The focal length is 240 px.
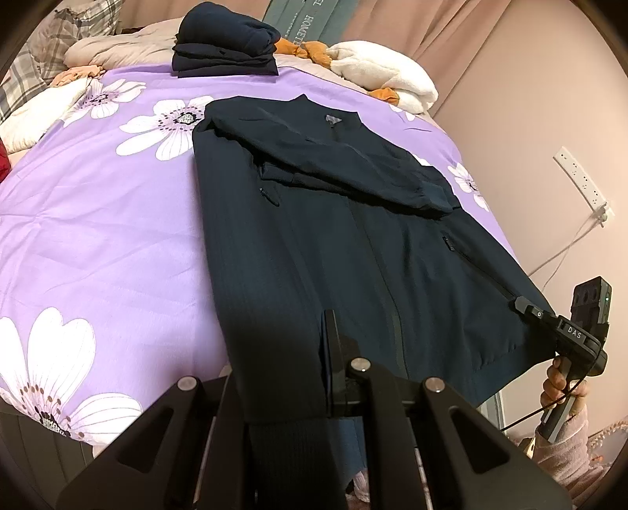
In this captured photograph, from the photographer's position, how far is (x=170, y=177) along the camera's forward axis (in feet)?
0.861

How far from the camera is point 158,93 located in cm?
37.2

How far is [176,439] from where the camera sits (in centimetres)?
4.2

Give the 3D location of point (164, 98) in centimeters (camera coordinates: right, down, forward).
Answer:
(-32.9, -34.8, 36.8)

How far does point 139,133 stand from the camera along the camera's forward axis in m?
0.288

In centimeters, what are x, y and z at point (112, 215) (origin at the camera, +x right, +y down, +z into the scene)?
(-22.6, -4.7, 19.7)

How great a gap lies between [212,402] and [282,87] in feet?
2.495

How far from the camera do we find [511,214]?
930 mm

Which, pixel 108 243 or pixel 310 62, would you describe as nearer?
pixel 108 243

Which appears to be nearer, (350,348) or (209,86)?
(350,348)

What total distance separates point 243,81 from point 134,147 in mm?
429

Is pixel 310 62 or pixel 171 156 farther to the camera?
pixel 310 62

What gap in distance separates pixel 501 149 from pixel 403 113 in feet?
2.355

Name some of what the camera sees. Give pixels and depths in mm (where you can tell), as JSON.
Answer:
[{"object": "white plush toy", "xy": [385, 71], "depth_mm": 673}, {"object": "dark navy jacket", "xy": [334, 220]}, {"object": "purple bedspread", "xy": [98, 235]}]

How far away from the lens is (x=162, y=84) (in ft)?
1.307

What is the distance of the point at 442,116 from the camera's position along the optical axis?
50.66 inches

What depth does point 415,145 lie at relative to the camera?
2.286 feet

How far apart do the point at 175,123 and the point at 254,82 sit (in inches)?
13.92
